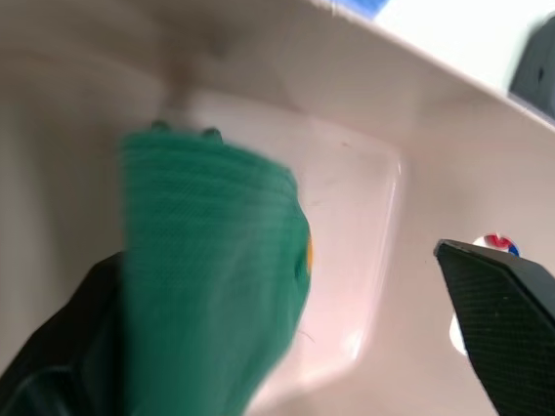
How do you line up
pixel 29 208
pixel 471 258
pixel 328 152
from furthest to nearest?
pixel 328 152 > pixel 29 208 > pixel 471 258

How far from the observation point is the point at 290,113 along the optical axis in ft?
0.556

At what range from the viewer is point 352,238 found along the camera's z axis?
0.222m

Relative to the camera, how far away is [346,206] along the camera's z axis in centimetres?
21.2

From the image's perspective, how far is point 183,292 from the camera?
6.9 cm

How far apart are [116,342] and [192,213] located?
26 millimetres

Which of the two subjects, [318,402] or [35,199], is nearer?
[35,199]

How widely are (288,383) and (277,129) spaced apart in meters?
0.145

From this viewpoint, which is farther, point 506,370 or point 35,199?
point 35,199

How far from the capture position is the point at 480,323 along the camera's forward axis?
0.085 meters

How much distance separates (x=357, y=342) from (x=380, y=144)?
0.418ft

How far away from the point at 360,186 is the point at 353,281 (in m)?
0.061

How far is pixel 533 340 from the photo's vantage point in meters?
0.066

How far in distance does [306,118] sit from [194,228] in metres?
0.119

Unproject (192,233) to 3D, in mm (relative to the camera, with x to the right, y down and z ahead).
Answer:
(-15, 5, 70)

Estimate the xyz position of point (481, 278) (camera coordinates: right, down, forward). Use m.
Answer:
(0.044, 0.015, 0.082)

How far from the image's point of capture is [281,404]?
8.35 inches

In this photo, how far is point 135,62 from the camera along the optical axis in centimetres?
11.8

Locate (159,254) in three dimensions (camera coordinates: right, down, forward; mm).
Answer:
(-20, 8, 67)

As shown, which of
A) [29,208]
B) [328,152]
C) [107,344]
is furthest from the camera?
[328,152]

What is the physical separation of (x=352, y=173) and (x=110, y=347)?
0.165 metres

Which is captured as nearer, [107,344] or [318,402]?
[107,344]

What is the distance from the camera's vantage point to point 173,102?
0.133 m
